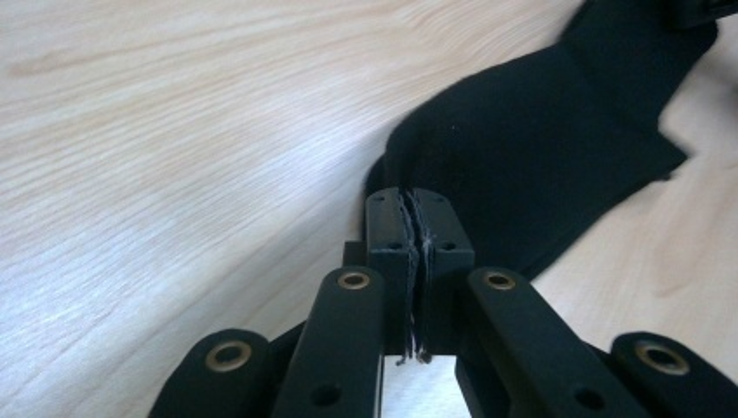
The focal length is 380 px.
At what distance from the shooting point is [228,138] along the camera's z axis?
0.144 metres

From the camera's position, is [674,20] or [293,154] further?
[674,20]

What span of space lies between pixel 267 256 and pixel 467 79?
13.5 centimetres

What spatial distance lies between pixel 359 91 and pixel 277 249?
8.5 centimetres

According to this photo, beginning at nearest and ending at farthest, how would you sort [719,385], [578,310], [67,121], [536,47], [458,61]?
[719,385]
[67,121]
[578,310]
[458,61]
[536,47]

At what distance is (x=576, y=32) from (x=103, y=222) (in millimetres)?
263

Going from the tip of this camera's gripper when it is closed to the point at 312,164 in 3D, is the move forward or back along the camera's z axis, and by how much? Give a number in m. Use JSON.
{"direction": "forward", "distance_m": 0.036}

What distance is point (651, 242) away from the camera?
0.185m

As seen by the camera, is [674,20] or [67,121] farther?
[674,20]

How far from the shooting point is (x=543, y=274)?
15.8cm

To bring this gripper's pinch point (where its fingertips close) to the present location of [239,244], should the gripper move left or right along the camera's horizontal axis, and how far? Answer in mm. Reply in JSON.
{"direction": "left", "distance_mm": 54}

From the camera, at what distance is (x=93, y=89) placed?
13.7 centimetres

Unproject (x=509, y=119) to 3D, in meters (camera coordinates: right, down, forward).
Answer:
(0.068, -0.044, 0.183)

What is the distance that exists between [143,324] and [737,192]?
31.0cm

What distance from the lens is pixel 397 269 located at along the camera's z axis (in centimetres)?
7.8

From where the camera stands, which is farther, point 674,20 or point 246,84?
point 674,20

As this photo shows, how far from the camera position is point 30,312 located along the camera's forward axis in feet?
0.341

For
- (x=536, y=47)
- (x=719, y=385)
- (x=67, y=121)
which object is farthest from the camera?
(x=536, y=47)

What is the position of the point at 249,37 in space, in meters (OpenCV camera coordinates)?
(-0.054, -0.077, 0.169)

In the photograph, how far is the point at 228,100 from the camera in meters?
0.152

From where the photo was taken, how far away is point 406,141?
15.9 cm

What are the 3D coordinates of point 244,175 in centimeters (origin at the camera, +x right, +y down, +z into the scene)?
(-4.6, -1.3, 14.0)

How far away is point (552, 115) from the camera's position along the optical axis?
195 mm

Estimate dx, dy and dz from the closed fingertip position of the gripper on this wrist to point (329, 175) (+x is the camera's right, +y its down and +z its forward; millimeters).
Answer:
(-25, -21, 36)

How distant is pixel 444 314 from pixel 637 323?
132 mm

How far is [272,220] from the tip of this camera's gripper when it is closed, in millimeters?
49

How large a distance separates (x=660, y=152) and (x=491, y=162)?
118mm
